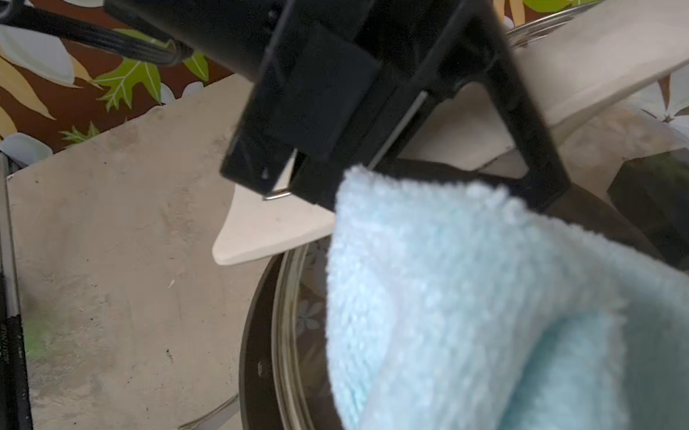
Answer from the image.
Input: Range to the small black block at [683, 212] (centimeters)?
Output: Around 33.2 centimeters
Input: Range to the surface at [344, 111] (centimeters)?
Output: Around 8.8 centimeters
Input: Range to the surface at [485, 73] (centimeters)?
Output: Around 9.2 centimeters
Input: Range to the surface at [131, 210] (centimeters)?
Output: Around 49.3 centimeters
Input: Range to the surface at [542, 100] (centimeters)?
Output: Around 12.1 centimeters
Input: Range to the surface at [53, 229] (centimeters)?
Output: Around 49.3 centimeters
